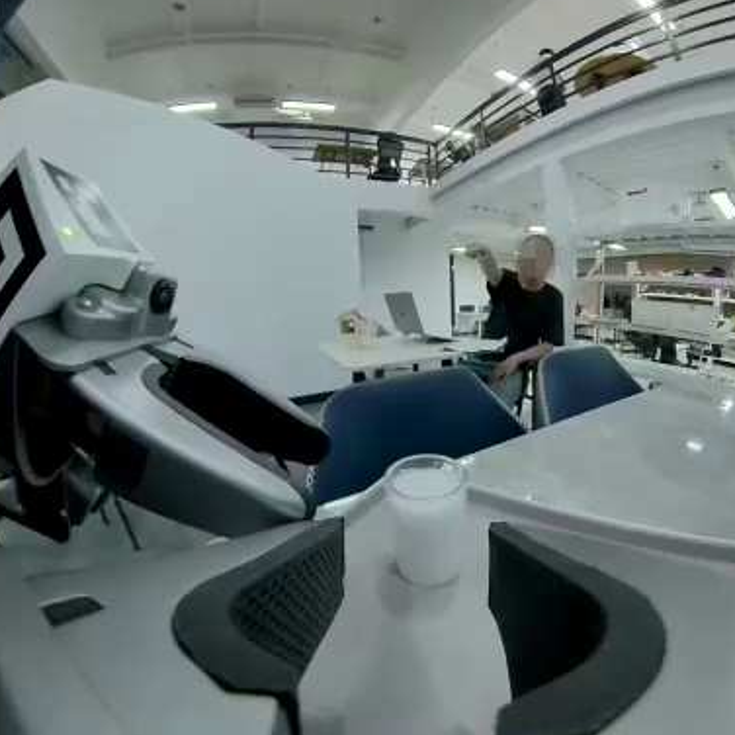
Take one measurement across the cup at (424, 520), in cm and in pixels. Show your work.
Physical size ≈ 4.7 cm
Edge pixels: (393, 520), (464, 520)
Size in the image = 464 − 393 = 71 px
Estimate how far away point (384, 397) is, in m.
0.476
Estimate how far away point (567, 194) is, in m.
2.475
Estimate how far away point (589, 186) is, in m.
3.447
